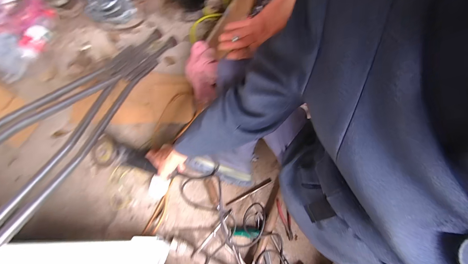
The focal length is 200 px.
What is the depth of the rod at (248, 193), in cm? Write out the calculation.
Edges: (226, 205), (271, 179)
True size: about 18.2 cm
Size in the image = sqrt((271 - 226)^2 + (205 - 179)^2) = 52 px
Depth = focal length * true size / size in the image = 200 * 18.2 / 52 = 70.0 cm
